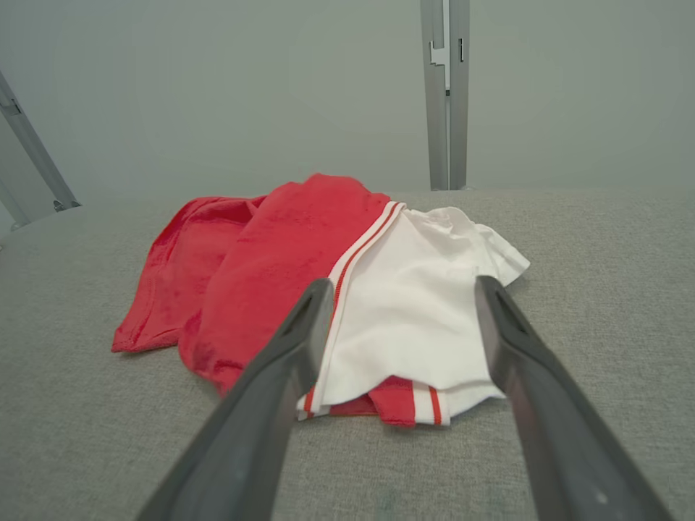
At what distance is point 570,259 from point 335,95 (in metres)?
0.559

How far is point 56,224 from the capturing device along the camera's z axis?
1.772ft

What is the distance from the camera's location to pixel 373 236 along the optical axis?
9.79 inches

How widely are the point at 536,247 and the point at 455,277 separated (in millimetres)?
117

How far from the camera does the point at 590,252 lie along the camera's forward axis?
267 millimetres

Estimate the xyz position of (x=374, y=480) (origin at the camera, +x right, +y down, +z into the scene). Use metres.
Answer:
(0.013, 0.105, 0.167)

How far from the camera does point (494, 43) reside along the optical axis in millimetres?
557

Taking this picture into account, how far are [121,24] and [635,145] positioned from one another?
3.264 ft

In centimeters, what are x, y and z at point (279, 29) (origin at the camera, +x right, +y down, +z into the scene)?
(-12.0, -41.5, 64.4)

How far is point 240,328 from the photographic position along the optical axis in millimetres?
205

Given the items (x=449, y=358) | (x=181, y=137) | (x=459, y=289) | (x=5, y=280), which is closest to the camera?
(x=449, y=358)

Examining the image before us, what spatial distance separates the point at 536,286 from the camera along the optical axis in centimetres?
24.6

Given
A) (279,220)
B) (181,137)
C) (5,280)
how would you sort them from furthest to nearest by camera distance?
(181,137) > (5,280) > (279,220)

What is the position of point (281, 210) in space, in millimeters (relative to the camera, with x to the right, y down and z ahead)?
(-50, -38, 281)

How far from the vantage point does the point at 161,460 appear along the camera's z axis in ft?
0.652

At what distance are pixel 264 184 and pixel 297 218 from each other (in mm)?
603

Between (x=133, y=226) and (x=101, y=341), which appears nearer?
(x=101, y=341)

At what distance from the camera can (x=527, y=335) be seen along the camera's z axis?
78mm

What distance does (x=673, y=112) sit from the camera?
520 millimetres

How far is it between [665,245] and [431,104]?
483 millimetres

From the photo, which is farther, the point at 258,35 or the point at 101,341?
the point at 258,35

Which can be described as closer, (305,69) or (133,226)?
(133,226)

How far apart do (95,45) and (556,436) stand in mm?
1009
